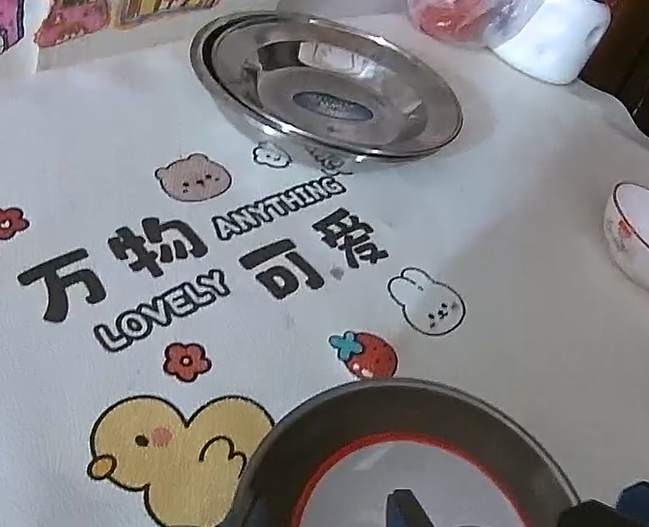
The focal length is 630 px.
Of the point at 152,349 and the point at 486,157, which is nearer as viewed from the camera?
the point at 152,349

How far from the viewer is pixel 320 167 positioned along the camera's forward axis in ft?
1.16

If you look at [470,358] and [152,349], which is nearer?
[152,349]

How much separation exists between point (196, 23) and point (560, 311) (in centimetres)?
29.5

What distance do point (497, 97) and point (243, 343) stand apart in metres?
0.35

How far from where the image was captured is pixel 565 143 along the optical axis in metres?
0.49

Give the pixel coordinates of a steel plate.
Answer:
[404,413]

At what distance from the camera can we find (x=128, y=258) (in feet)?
0.88

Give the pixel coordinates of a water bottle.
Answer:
(565, 20)

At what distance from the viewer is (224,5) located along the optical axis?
406mm

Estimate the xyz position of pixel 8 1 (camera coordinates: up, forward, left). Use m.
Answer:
(0.150, 0.294, 0.170)

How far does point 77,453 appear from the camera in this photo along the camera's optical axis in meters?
0.20

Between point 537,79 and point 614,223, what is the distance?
9.40 inches

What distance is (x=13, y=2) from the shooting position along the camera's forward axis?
297 millimetres

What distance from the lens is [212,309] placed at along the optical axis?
0.26 metres

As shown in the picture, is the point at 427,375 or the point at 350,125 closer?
the point at 427,375

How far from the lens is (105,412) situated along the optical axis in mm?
215

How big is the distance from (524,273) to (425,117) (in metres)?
0.11

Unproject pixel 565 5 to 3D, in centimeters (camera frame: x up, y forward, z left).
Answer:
(23.7, 50.3, -21.2)
